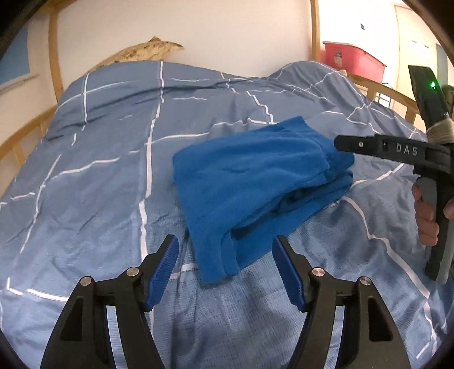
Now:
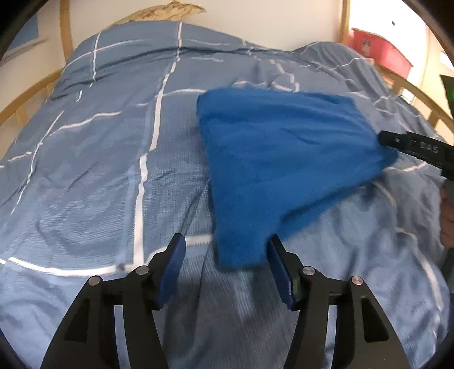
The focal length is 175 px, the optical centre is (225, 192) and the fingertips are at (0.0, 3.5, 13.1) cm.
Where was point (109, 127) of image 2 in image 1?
[107, 174]
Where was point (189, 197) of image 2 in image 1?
[182, 235]
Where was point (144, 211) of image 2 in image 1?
[147, 248]
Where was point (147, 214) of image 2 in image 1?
[151, 250]
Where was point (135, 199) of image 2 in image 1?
[139, 239]
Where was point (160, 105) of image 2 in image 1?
[150, 153]
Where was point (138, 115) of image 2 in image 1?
[132, 163]
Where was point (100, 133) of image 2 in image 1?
[100, 180]
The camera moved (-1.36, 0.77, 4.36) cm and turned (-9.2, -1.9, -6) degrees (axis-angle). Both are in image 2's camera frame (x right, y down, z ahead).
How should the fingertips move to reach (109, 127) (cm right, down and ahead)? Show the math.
Match in image 1: (107, 174)
Lens distortion: too large to triangulate
Estimated depth ~ 22.5 cm
Right of the camera ~ -18.9 cm
Down from the camera ~ -10.7 cm
Offset = (right, down, depth) - fingertips = (-18.9, -10.7, 22.5) - (0.0, 3.5, 13.1) = (-18.9, -14.2, 9.4) cm
Between the fingers? no
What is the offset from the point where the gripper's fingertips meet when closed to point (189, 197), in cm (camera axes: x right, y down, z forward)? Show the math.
Match in image 1: (182, 235)
Lens distortion: small
Corrected for the turn = (182, 235) rotated by (9.2, 1.9, 6) degrees = (186, 202)
Disparity in y = 202 - 197 = 5 px, too small to triangulate
Estimated depth ~ 15.1 cm
Right of the camera = (x - centre x) * depth / focal length = (189 - 225) * 15.1 / 175 = -3.1 cm
Down from the camera = (y - centre y) * depth / focal length = (197 - 192) * 15.1 / 175 = 0.4 cm
Offset = (right, down, depth) - fingertips = (-3.1, 0.4, 15.1) - (0.0, 3.5, 13.1) = (-3.1, -3.1, 2.0) cm
Between the fingers? no
